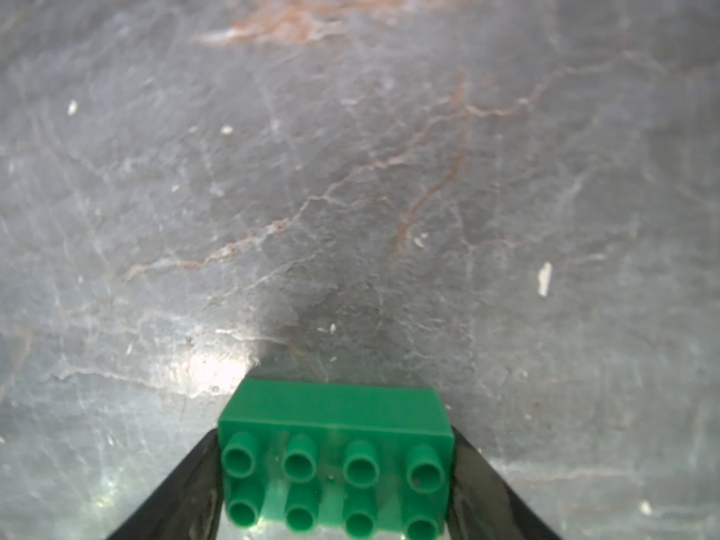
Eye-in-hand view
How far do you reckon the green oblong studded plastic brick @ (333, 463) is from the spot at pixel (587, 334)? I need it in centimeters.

8 centimeters

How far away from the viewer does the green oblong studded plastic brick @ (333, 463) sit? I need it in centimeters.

8 centimeters, roughly.

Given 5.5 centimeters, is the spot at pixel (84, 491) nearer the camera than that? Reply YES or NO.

NO

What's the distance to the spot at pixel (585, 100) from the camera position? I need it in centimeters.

That's 8 centimeters.

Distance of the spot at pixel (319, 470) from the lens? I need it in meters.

About 0.08 meters from the camera.

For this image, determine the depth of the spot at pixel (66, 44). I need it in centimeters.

Maybe 8 centimeters.

